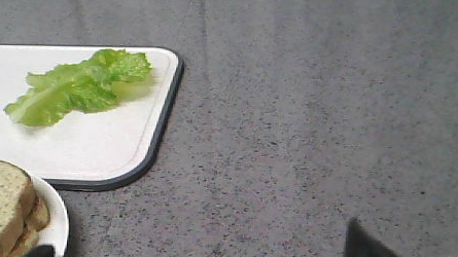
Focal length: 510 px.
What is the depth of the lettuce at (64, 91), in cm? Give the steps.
Real span: about 15.0 cm
Edge pixels: (6, 111), (149, 64)
Span in pixels = sqrt((149 - 6)^2 + (111 - 64)^2) = 151 px
Distance = focal length * real span / span in pixels = 510 * 15.0 / 151 = 50.7 cm
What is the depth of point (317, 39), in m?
0.611
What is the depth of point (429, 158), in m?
0.427
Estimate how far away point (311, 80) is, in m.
0.537
